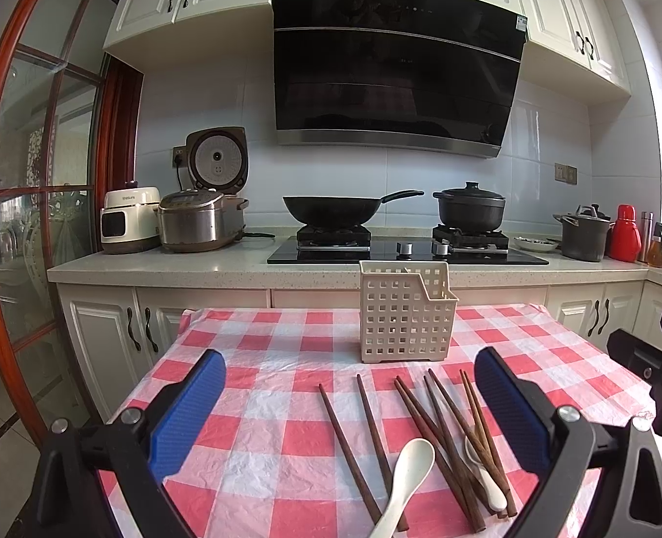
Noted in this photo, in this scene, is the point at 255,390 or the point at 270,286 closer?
the point at 255,390

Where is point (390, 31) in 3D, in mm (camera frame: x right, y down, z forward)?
(180, -785, 752)

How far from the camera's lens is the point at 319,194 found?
1.189 m

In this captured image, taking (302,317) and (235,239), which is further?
(235,239)

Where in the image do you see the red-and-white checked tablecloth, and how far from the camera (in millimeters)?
(264, 473), 241 millimeters

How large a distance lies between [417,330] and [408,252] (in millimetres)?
351

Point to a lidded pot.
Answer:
(472, 210)

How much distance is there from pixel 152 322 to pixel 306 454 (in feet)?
2.035

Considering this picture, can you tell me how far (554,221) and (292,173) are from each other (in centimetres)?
130.0

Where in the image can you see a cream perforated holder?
(403,320)

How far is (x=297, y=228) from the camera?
1216 mm

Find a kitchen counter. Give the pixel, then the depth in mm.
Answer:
[206, 264], 718 mm

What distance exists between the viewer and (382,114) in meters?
0.979

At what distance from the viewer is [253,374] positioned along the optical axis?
418 millimetres

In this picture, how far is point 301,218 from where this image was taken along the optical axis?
34.74 inches

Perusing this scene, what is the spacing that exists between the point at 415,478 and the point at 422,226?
3.638 ft

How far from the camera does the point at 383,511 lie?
19.6 cm

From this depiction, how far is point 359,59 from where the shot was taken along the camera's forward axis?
834mm

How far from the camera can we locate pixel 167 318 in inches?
27.30

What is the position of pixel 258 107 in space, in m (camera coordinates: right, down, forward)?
(-0.312, -0.668, 1.098)

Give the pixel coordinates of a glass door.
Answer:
(35,190)

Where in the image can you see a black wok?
(333, 212)

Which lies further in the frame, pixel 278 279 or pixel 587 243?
pixel 587 243
